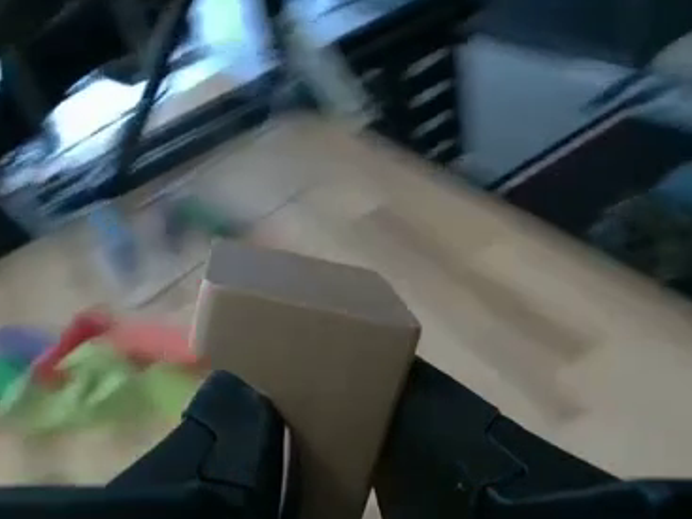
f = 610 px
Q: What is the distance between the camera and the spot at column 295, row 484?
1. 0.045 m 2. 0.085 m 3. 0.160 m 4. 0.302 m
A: 2
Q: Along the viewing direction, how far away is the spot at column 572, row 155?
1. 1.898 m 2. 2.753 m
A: 1
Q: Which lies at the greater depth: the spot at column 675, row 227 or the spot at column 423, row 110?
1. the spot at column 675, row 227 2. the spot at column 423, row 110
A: 2
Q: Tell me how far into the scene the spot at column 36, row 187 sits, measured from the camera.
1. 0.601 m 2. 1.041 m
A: 1
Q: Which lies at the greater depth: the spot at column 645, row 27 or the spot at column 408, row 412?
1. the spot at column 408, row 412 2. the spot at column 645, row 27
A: 2
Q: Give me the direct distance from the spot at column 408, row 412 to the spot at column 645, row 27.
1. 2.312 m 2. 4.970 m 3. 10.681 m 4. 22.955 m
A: 1
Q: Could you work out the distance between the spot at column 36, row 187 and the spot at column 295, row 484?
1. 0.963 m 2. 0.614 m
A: 2
